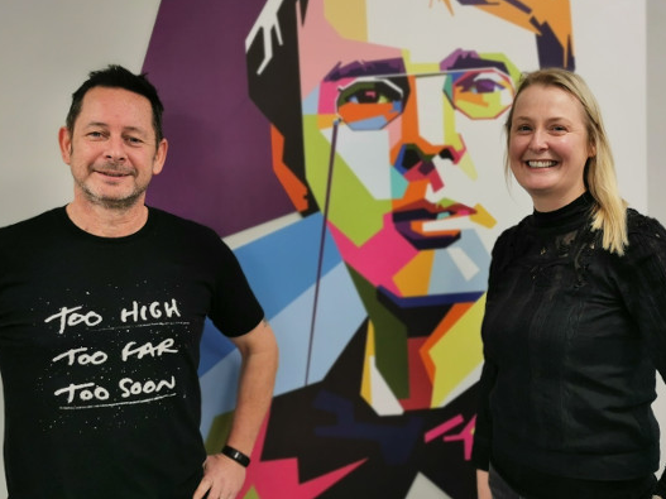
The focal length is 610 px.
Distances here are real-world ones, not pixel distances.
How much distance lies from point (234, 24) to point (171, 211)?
0.50 m

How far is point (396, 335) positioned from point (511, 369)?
1.74ft

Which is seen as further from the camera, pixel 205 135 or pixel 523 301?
pixel 205 135

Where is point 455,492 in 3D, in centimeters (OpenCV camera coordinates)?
(35, 68, 170)

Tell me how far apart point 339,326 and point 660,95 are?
114cm

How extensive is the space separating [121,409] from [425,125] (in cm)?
100

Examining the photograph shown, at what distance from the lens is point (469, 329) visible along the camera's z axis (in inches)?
66.5

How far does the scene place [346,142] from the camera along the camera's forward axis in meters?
1.63

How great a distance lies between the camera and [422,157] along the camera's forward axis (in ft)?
5.39

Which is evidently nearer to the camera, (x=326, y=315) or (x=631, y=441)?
(x=631, y=441)

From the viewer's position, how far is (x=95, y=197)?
4.11 ft

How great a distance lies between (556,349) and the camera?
1087mm

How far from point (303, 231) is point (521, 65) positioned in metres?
0.75

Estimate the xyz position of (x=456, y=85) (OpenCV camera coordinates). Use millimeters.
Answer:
(337, -446, 1632)

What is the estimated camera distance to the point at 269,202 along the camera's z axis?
163 cm

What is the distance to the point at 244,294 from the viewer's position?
140 cm

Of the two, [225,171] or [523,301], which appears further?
[225,171]

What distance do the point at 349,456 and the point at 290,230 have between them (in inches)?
25.1

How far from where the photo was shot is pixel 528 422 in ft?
3.76

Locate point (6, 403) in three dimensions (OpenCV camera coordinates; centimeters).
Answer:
(-62, 30, 126)

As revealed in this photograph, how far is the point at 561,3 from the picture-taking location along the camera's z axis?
163 centimetres
